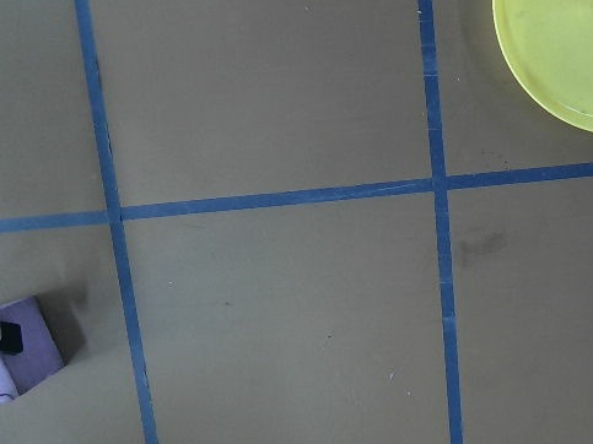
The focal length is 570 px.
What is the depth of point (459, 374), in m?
0.444
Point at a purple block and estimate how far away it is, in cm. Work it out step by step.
Position in the image: (38, 362)
Endpoints: (8, 305), (41, 381)
Span in pixels = sqrt((41 - 8)**2 + (381 - 305)**2) = 83 px
True span ~ 6.1 cm
Depth = focal length * true span / span in pixels = 570 * 6.1 / 83 = 41.9 cm
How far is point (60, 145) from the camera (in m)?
0.420
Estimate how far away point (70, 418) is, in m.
0.460
